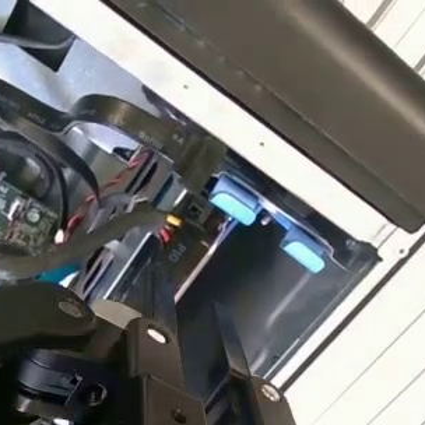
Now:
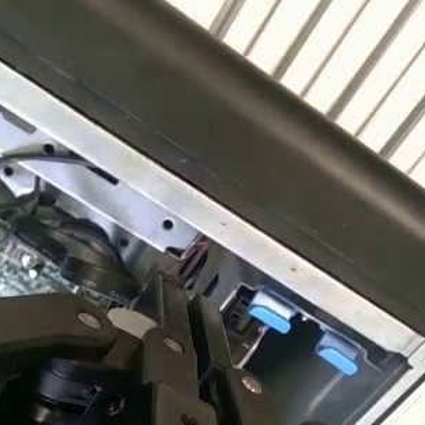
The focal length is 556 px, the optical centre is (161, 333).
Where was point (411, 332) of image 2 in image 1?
[383, 219]
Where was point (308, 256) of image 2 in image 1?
[278, 128]
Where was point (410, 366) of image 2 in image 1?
[379, 258]
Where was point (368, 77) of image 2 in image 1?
out of view
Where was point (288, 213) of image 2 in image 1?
[259, 75]
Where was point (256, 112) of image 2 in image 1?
out of view
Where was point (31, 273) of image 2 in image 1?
out of view
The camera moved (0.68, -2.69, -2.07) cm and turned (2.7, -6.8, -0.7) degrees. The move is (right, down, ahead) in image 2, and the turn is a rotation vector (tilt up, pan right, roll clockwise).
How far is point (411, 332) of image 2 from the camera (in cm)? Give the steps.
Same point in image 1: (383, 219)
Lens distortion: small
Corrected for the turn = (383, 219) rotated by (-2.7, 6.8, 0.7) degrees = (463, 244)
Parallax in y = 244 - 332 = -88 px
Pixels from centre = 244 - 333 = -89 px
Depth = (focal length × move down - pixels from centre × move ahead) / parallax = (556 × (-2.69) - (-89) × (-2.07)) / (-88) = (-1495.64 - 184.23) / (-88) = -1679.87 / (-88) = 19.1 cm
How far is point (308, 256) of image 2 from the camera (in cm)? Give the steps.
Same point in image 1: (278, 128)
Lens distortion: small
Corrected for the turn = (278, 128) rotated by (-2.7, 6.8, 0.7) degrees = (349, 153)
Parallax in y = 153 - 256 = -103 px
Pixels from centre = 153 - 333 = -180 px
Depth = (focal length × move down - pixels from centre × move ahead) / parallax = (556 × (-2.69) - (-180) × (-2.07)) / (-103) = (-1495.64 - 372.6) / (-103) = -1868.24 / (-103) = 18.1 cm
